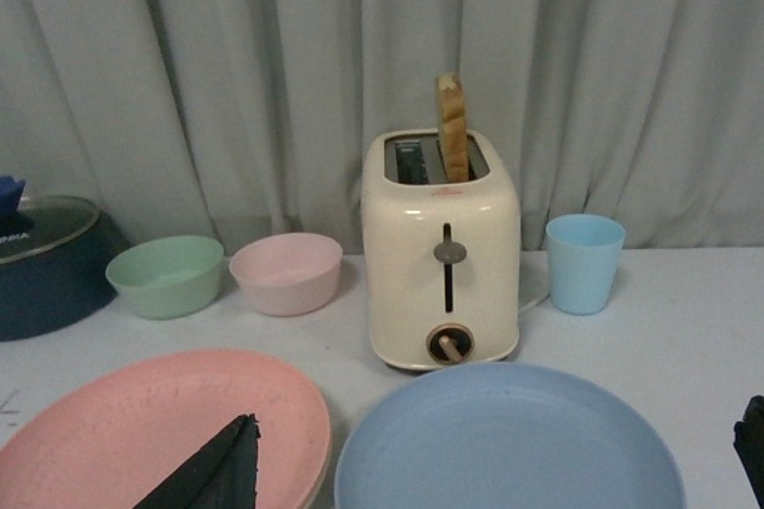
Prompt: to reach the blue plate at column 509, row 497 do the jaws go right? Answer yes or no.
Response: yes

